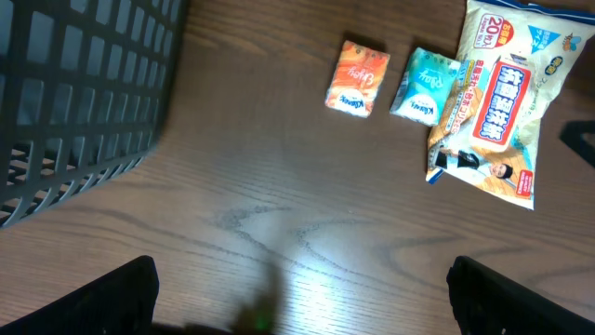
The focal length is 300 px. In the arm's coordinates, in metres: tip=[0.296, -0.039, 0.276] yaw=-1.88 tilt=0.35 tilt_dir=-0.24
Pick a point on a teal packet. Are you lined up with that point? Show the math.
Teal packet: pixel (432, 70)
Where the gripper would land: (305, 170)
Offset right in the picture ≈ 0.137 m
Offset up in the picture ≈ 0.115 m
Picture right, in the arm's axes = (cos(yaw), sin(yaw)) = (cos(-1.88), sin(-1.88)) = (-0.304, -0.953)
Picture up, in the arm's axes = (-sin(yaw), cos(yaw)) = (0.953, -0.304)
Move = offset right * picture right + offset up * picture up = 0.137 * (-0.304, -0.953) + 0.115 * (0.953, -0.304) = (0.068, -0.166) m
Goal = tip + move = (0.296, -0.039) + (0.068, -0.166) = (0.364, -0.205) m
Length of the move = sqrt(0.068^2 + (-0.166)^2) = 0.179 m
Lined up (within 0.02 m)? 0.179 >= 0.02, so no
